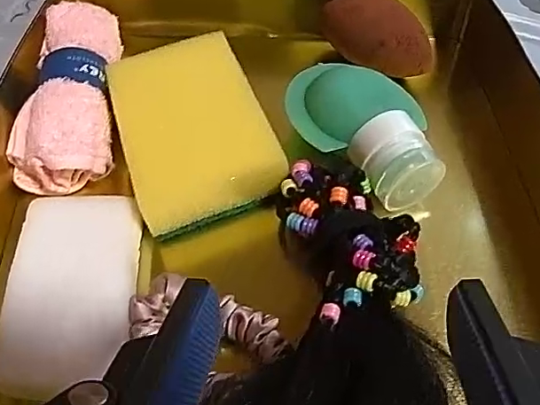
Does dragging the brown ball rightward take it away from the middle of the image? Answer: yes
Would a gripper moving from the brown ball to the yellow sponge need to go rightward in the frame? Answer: no
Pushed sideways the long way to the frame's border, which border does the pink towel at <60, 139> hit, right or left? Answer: right
